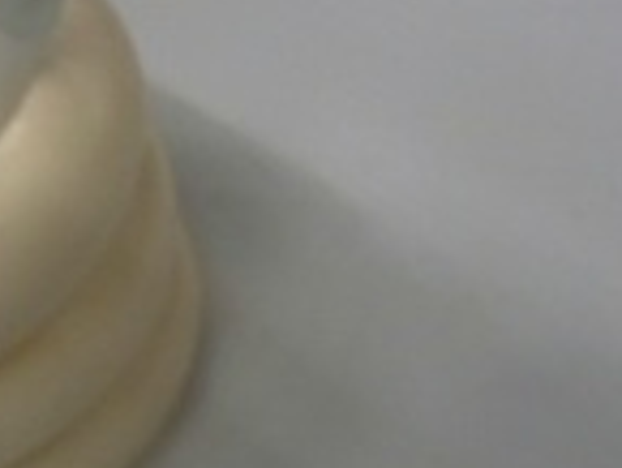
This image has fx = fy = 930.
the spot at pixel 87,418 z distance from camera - 18.2 cm
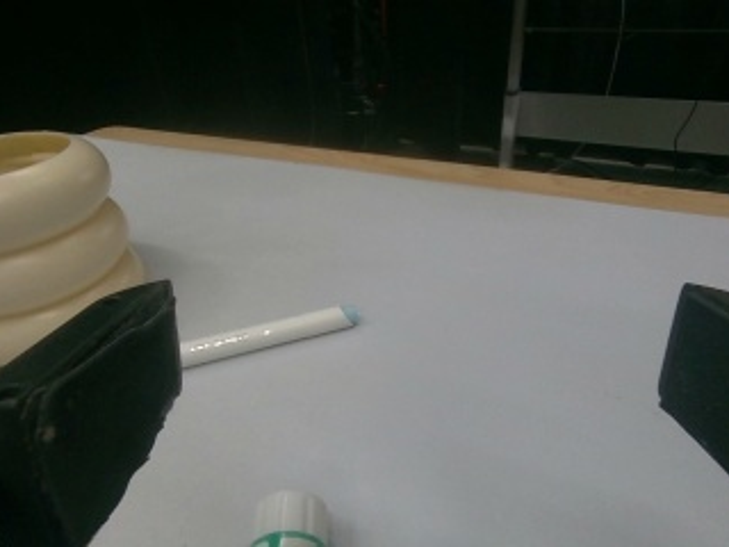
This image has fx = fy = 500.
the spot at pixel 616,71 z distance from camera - 158.2 cm
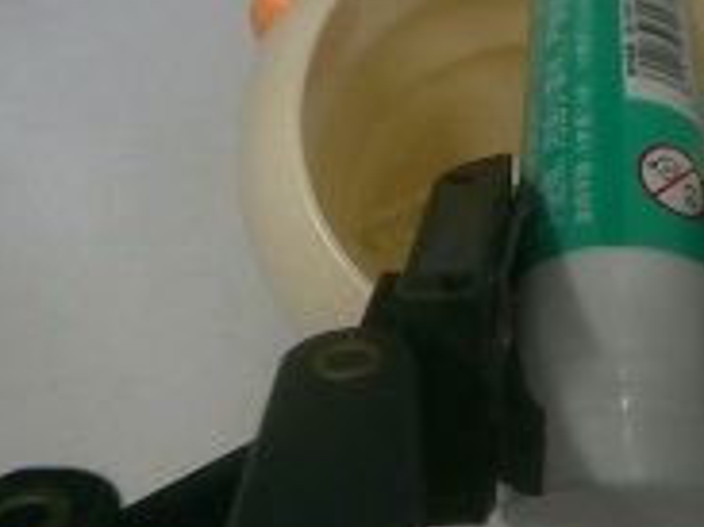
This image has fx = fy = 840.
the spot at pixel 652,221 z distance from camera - 8.1 cm
